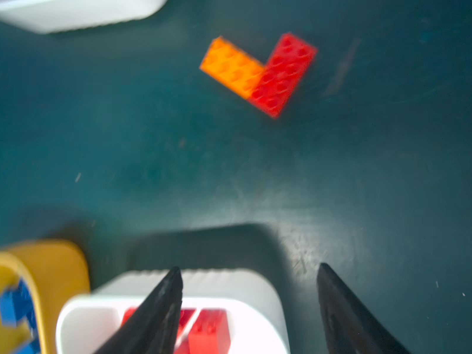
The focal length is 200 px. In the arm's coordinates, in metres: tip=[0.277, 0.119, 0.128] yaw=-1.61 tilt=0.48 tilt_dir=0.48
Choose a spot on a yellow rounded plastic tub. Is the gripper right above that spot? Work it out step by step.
Yellow rounded plastic tub: pixel (50, 264)
Going straight down, the gripper lands at: (271, 207)
Offset right in the image ≈ -0.265 m
Offset up in the image ≈ -0.075 m
Image right, in the arm's axes = (cos(yaw), sin(yaw)) = (cos(-1.61), sin(-1.61)) = (-0.039, -0.999)
Image up, in the arm's axes = (-sin(yaw), cos(yaw)) = (0.999, -0.039)
Move = offset right · image right + offset up · image up = -0.265 · (-0.039, -0.999) + (-0.075) · (0.999, -0.039) = (-0.065, 0.268) m
Goal = tip + move = (0.277, 0.119) + (-0.065, 0.268) = (0.212, 0.387) m
Length of the move = √((-0.065)² + 0.268²) = 0.276 m
Lined up (within 0.02 m)? 0.276 ≥ 0.02, so no
